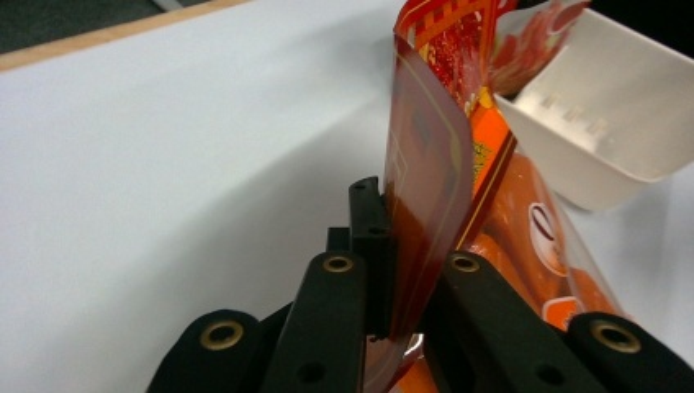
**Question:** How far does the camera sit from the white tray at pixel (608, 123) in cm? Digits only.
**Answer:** 34.5

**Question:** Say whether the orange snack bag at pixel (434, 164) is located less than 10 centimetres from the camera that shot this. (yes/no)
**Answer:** Yes

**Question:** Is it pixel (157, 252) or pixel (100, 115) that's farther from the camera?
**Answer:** pixel (100, 115)

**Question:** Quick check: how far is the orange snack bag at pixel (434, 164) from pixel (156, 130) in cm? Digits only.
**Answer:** 23.6

